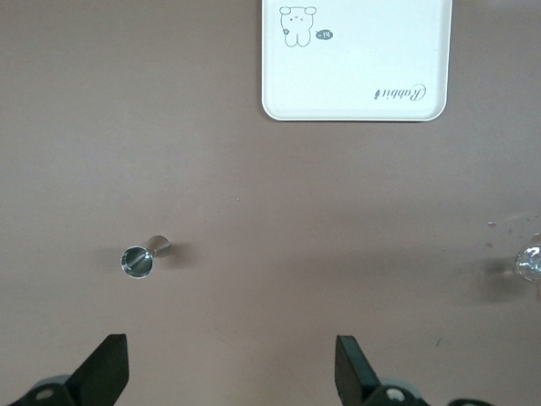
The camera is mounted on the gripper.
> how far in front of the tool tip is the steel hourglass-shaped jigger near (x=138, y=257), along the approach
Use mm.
357 millimeters
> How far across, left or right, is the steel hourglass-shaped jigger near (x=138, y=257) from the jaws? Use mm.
161 millimeters left
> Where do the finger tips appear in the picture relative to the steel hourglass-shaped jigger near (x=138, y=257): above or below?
below
